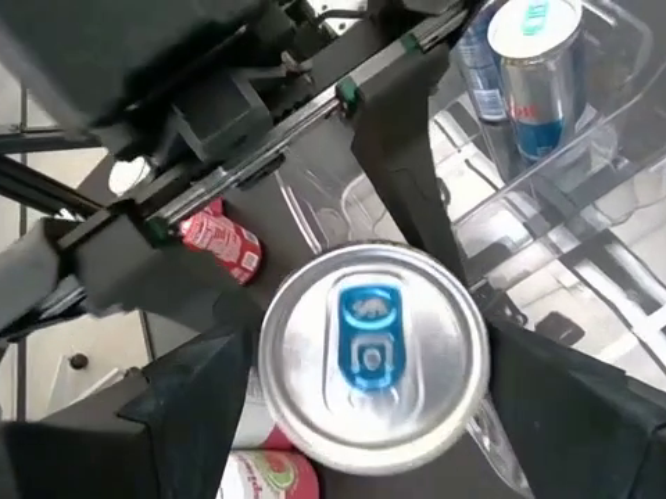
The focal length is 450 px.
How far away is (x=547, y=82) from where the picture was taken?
0.956 ft

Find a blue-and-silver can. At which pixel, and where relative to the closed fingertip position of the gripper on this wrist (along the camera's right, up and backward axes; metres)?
(532,69), offset (0.116, 0.132, -0.174)

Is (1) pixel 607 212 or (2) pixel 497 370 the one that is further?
(1) pixel 607 212

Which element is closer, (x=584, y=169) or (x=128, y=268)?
(x=128, y=268)

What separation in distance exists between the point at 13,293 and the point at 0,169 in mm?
473

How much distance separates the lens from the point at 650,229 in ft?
1.080

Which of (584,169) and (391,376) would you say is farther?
(584,169)

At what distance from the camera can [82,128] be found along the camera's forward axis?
94 mm

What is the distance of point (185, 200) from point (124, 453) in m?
0.104

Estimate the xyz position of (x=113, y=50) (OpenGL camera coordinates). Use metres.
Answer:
(-0.042, 0.038, -0.084)

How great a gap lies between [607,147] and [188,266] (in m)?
0.320

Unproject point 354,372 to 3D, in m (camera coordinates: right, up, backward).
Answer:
(0.005, -0.028, -0.101)

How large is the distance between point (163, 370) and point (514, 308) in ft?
1.088

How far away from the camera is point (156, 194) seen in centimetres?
13.7

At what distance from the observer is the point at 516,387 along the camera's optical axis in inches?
3.54

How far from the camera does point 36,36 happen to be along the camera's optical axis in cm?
7.9

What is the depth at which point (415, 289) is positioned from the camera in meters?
0.104

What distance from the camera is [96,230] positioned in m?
0.130
